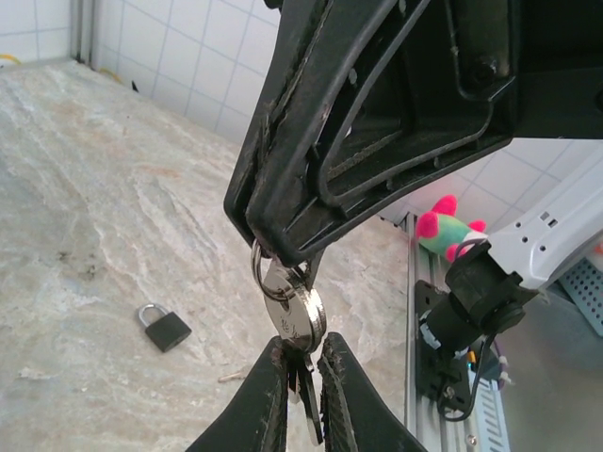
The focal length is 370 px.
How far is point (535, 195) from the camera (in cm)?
67.4
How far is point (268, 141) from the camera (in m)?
0.063
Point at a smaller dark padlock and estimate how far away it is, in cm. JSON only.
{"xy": [166, 331], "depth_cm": 34.2}
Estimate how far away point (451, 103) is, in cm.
9.2
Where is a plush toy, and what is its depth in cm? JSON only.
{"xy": [440, 231], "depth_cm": 63.2}
